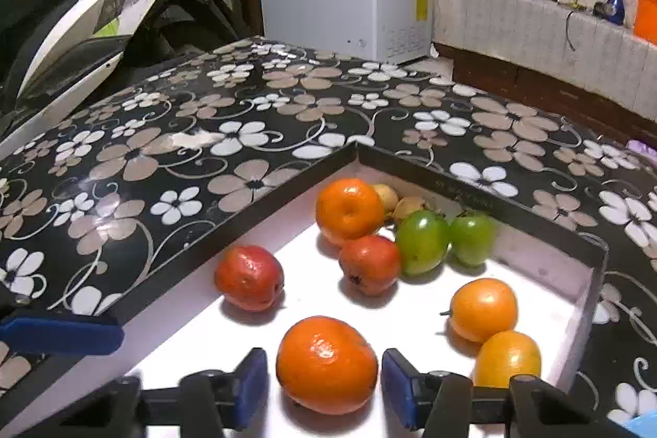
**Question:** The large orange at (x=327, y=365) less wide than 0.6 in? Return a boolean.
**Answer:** false

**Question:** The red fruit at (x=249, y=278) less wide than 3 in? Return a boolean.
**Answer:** true

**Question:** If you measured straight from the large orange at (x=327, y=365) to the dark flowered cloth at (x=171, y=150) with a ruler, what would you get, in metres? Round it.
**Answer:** It comes to 0.29 m.

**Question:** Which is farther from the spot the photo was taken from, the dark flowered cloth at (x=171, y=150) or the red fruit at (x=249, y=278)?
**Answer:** I'd go with the dark flowered cloth.

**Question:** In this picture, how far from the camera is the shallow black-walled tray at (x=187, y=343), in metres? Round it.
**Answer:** Estimated at 0.19 m.

